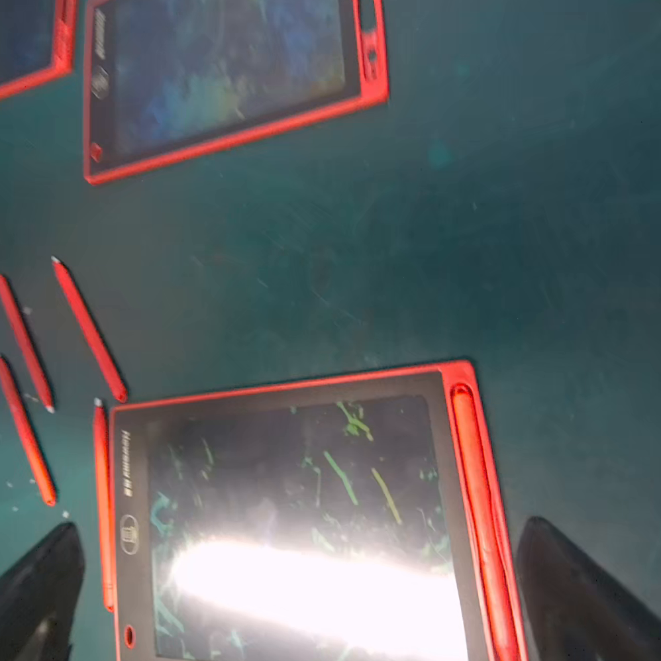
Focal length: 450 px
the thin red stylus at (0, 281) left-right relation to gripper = left
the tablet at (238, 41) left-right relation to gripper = left
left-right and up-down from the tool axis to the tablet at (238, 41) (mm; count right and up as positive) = -38, 98
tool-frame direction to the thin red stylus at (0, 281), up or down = down
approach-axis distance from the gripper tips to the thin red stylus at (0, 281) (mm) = 256
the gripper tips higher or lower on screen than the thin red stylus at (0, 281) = lower
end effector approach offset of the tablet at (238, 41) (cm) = 27.9
